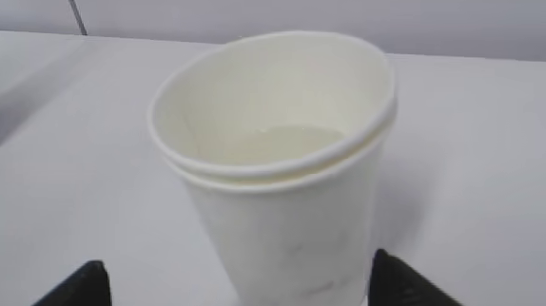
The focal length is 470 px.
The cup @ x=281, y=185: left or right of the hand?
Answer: right
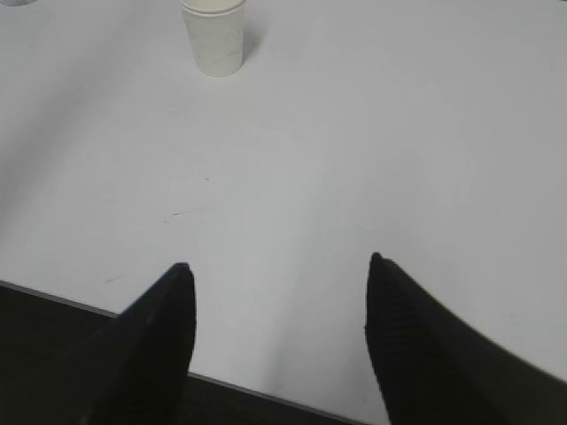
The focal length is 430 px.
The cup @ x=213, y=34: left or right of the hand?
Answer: left
